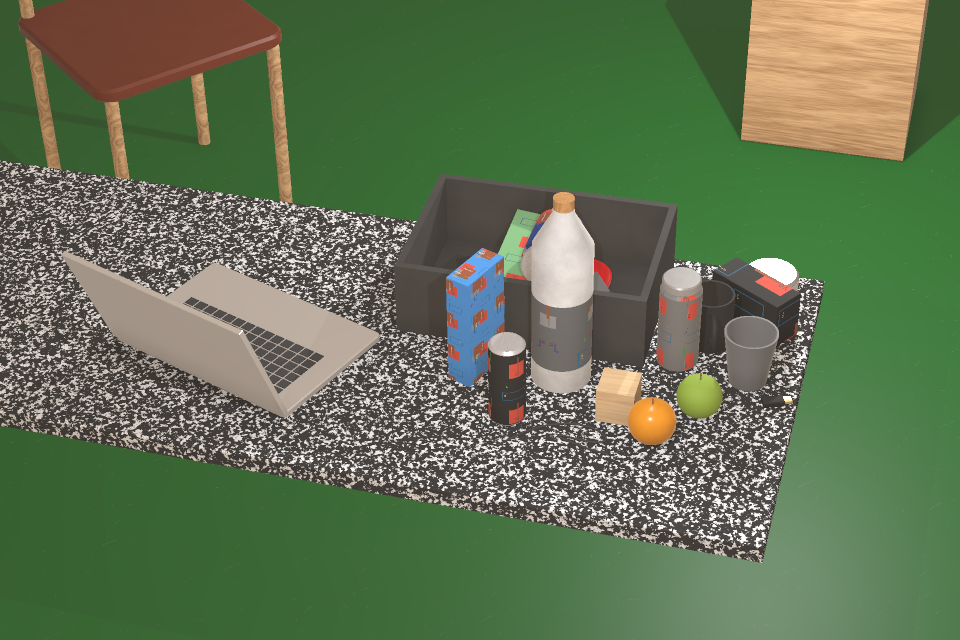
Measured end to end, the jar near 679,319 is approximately 0.16 metres.
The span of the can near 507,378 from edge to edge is 0.05 metres.
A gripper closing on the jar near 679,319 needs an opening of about 0.06 metres.
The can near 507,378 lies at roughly 2.67 metres from the camera.
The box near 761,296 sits 2.83 metres from the camera.
